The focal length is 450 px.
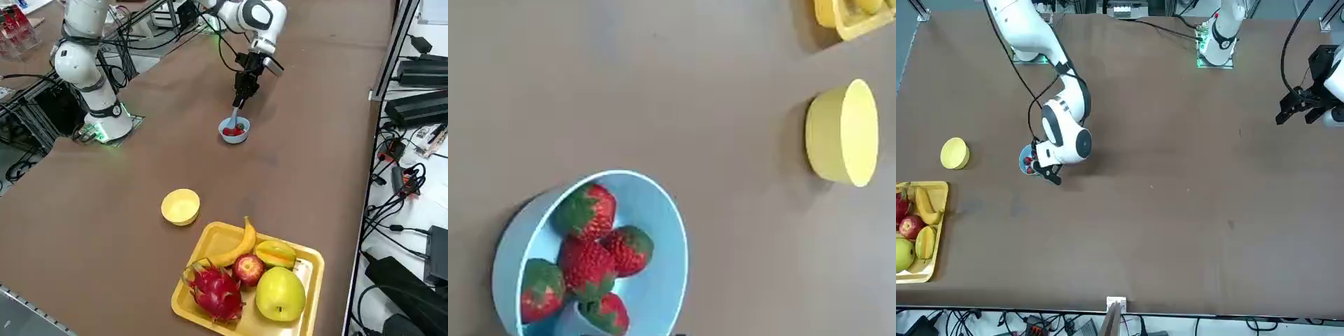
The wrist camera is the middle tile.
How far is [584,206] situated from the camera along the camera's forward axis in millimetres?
231

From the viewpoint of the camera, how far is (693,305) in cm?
35.5

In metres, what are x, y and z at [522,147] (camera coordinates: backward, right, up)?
(-0.248, -0.083, 0.011)

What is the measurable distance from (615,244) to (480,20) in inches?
5.43

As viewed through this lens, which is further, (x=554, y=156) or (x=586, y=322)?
(x=554, y=156)

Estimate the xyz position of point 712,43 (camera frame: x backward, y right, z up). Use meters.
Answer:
(-0.383, 0.033, 0.102)

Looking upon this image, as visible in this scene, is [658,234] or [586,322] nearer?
[586,322]

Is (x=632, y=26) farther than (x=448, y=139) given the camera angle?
Yes

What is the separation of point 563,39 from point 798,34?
312 mm

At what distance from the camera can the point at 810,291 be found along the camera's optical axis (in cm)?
52.1

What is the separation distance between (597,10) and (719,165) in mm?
162

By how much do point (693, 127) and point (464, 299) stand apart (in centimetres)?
21.1

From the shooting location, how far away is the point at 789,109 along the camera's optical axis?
1.587ft

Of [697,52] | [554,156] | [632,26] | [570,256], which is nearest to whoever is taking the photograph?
[570,256]

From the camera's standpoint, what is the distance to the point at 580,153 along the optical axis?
0.909 feet

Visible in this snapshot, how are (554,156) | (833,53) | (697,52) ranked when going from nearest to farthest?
(554,156)
(697,52)
(833,53)

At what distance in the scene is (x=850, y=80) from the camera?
24.18 inches

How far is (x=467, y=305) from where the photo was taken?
0.718 ft

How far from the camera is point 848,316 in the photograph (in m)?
0.610

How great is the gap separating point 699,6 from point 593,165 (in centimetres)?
16.9

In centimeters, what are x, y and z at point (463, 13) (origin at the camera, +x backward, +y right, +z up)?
(-22.7, -10.3, 7.6)

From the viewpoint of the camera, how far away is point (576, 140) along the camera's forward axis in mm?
274

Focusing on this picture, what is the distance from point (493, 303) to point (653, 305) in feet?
0.312
